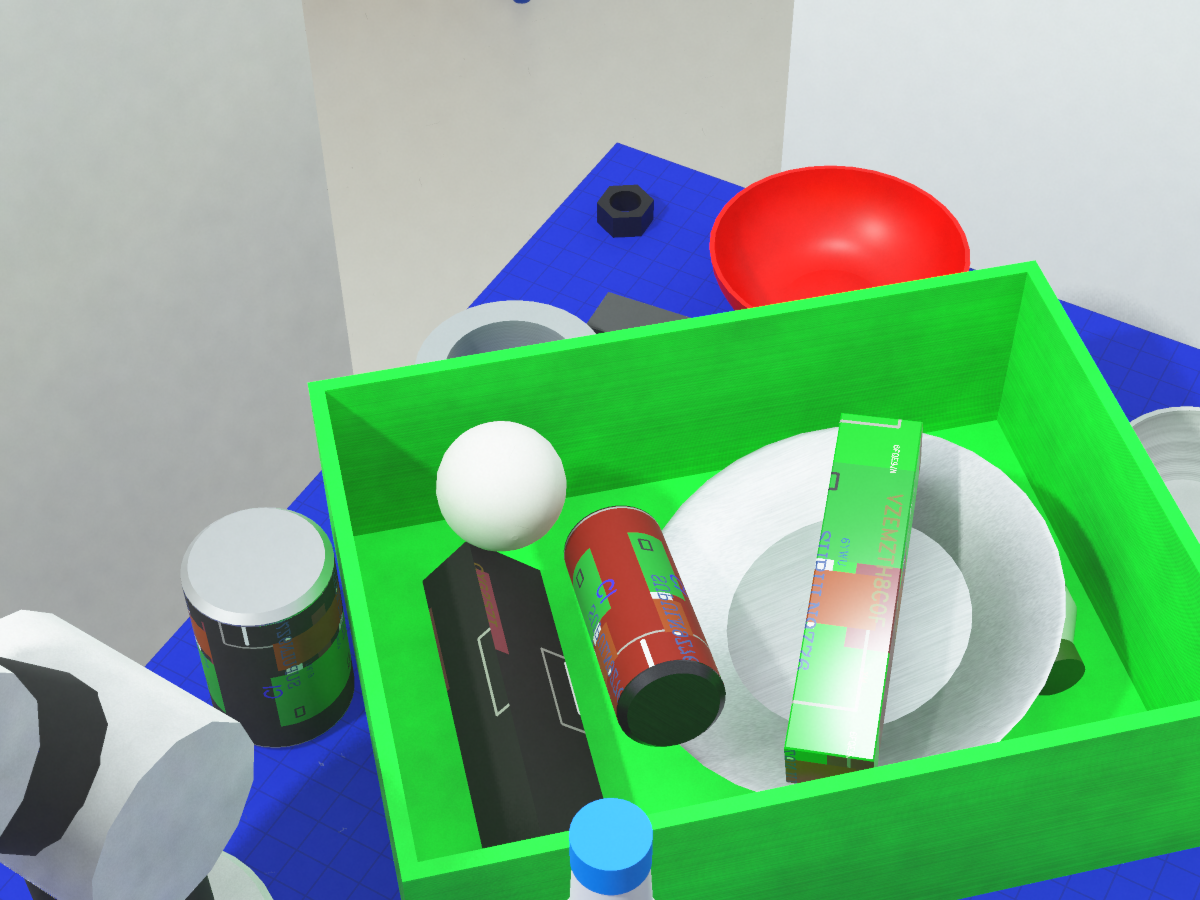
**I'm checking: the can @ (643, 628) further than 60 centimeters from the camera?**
yes

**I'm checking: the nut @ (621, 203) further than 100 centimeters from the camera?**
yes

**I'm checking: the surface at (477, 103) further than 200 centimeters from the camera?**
yes

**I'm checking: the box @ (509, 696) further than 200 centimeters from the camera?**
no

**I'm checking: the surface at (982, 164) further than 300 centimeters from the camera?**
no

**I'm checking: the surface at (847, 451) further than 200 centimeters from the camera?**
no

